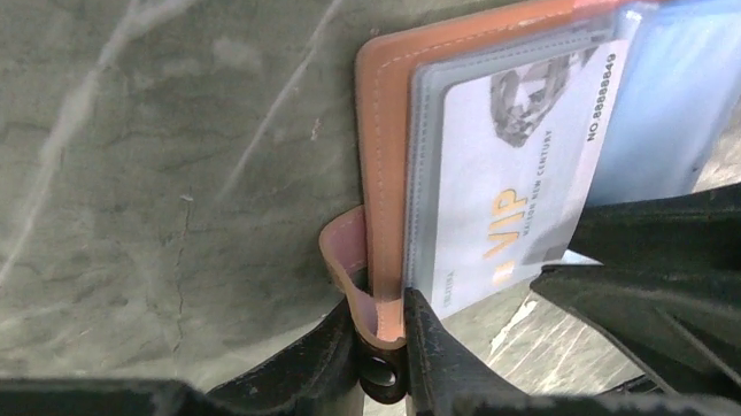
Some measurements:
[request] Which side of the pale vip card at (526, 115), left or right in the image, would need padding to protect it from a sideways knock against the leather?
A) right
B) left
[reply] B)
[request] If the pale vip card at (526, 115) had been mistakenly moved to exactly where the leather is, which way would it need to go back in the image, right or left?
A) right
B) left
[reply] A)
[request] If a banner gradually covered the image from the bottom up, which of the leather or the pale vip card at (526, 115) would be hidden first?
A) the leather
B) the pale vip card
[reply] A)
